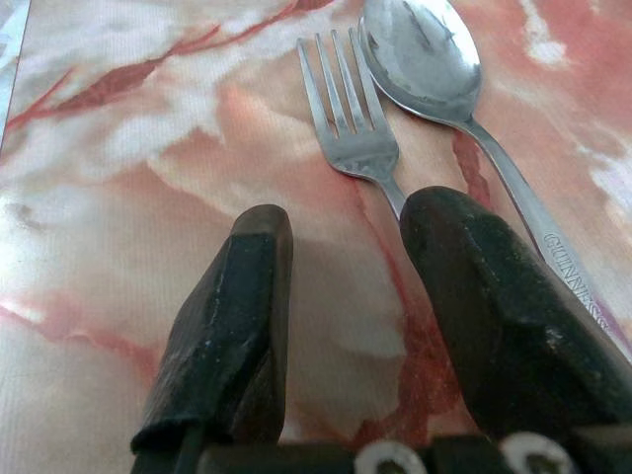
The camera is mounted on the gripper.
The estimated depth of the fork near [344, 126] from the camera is 12.8 cm.
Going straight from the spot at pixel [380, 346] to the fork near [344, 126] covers 7.0 cm.
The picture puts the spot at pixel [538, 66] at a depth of 15.0 cm.
